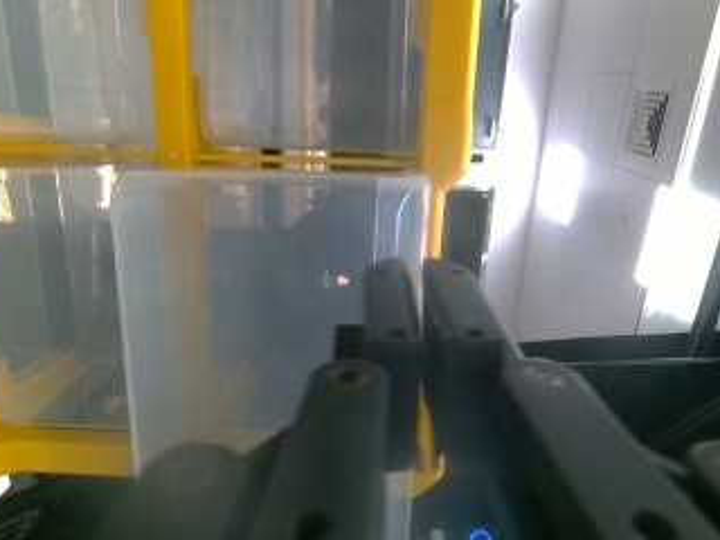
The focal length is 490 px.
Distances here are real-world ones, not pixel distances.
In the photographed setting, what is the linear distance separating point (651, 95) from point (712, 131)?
1.936 feet

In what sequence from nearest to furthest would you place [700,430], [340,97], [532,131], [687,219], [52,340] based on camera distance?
[340,97] → [52,340] → [700,430] → [687,219] → [532,131]

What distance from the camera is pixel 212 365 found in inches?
6.69

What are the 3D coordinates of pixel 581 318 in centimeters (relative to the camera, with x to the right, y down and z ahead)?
(157.2, 34.3, 342.5)

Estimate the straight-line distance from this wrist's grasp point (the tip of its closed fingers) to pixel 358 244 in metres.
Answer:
0.05

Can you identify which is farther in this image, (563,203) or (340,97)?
(563,203)

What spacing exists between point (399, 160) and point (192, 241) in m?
0.08

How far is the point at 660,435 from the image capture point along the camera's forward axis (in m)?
1.26

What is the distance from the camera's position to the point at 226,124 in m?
0.18

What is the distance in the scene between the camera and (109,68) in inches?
6.80

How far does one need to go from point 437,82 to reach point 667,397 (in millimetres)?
1376

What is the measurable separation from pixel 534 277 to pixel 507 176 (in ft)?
2.92

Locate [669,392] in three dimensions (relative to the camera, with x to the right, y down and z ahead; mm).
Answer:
(797, 316, 1235)

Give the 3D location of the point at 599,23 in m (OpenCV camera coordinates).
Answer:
(1.749, -1.798, 3.501)

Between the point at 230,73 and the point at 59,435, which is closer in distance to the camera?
the point at 230,73

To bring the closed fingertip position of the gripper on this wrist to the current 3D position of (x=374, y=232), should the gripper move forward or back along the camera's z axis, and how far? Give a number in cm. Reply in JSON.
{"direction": "forward", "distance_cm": 4.4}

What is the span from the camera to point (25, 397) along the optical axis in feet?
0.70

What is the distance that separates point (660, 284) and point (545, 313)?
49.12 inches

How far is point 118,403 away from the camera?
21.1 centimetres

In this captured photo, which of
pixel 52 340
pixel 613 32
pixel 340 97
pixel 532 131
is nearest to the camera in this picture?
pixel 340 97

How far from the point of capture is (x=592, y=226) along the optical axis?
3.39m

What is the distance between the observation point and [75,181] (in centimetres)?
18.7

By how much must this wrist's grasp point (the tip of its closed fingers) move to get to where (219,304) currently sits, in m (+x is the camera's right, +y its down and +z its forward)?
(-0.059, 0.005, 0.055)

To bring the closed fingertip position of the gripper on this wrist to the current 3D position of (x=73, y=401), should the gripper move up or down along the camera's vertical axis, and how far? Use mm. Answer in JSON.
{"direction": "down", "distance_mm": 50}

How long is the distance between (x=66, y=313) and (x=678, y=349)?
6.614ft

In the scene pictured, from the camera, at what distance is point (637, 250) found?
115.89 inches

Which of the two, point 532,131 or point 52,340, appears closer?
point 52,340
